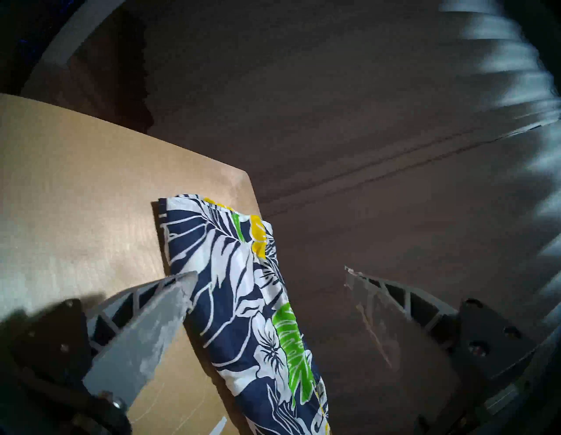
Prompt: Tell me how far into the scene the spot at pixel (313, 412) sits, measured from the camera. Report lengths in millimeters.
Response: Somewhere near 303 millimeters.

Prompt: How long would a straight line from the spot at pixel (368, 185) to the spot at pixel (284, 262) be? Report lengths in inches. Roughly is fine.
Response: About 22 inches.

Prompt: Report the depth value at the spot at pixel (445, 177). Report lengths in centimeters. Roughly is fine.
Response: 88 centimeters or so.

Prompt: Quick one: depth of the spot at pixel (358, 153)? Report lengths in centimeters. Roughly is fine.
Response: The depth is 97 centimeters.

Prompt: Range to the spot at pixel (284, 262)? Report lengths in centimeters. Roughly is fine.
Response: Its depth is about 108 centimeters.

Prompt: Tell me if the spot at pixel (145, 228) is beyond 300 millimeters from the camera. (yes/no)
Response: No

